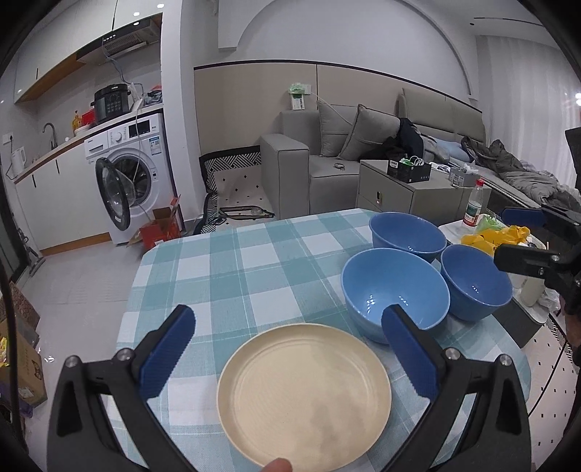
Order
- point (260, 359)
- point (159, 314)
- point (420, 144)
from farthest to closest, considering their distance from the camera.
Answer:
point (420, 144), point (159, 314), point (260, 359)

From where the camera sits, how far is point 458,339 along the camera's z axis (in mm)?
269

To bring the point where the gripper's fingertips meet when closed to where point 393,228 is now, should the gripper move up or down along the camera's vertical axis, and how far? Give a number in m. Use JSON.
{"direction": "up", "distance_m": 0.064}

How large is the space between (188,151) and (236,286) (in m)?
1.18

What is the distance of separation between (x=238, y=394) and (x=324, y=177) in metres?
1.22

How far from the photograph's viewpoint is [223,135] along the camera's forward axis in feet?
5.47

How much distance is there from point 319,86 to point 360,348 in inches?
79.03

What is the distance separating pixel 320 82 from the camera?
1574mm

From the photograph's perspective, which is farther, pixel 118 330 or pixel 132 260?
pixel 132 260

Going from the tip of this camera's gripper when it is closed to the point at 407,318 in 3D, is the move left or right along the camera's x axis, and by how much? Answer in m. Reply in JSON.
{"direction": "right", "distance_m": 0.056}

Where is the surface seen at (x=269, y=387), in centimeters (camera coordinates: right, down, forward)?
(-2.4, 18.4, 23.8)

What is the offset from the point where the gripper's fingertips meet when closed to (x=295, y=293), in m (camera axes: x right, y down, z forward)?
(0.012, 0.059, 0.263)

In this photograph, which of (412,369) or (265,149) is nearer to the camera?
(412,369)

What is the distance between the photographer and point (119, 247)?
1.31m

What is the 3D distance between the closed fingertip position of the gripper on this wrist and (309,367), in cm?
18.6

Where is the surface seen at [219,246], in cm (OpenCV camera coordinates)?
(-16.7, 1.2, 52.2)

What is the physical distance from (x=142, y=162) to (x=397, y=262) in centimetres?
143.1

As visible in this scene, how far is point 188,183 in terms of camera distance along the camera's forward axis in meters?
1.31

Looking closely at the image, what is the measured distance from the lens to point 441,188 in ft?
2.46

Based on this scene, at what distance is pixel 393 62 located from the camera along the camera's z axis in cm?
154.2

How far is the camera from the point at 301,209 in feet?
4.46

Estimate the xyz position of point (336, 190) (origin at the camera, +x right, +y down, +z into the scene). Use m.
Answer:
(0.290, -0.312, 1.313)

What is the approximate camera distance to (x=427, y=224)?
0.43 metres

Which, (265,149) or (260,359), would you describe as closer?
(260,359)

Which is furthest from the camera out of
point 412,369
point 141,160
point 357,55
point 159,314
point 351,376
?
point 357,55

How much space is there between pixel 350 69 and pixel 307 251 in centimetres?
198.3

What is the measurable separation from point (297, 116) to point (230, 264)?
5.139 feet
